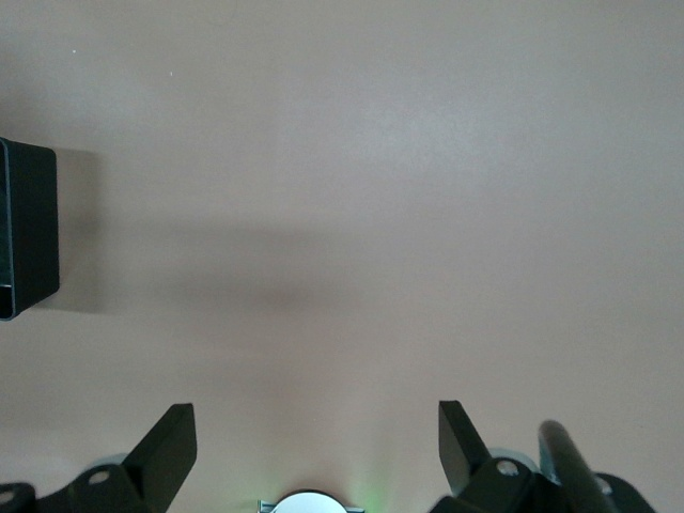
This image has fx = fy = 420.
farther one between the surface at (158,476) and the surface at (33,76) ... The surface at (33,76)
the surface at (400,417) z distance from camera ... 27.3 inches
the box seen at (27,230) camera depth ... 22.0 inches
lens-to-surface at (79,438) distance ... 28.1 inches
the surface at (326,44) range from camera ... 22.8 inches
